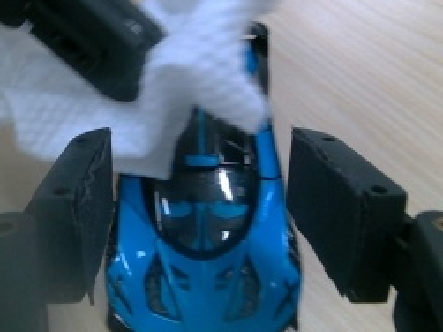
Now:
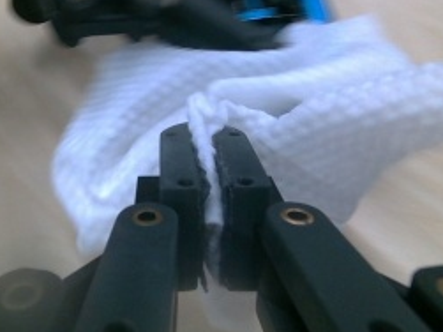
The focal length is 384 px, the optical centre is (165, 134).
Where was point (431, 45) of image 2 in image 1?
hidden
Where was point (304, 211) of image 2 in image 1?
on the gripper
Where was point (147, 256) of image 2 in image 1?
on the gripper
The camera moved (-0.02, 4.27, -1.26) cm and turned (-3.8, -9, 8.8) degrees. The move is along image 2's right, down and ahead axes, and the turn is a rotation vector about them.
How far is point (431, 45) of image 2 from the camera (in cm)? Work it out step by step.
Match in image 1: hidden, so can't triangulate
Estimated depth ≈ 16.1 cm
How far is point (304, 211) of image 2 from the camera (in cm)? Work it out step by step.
Match in image 1: it moves with the camera, so can't triangulate
Estimated depth ≈ 6.7 cm
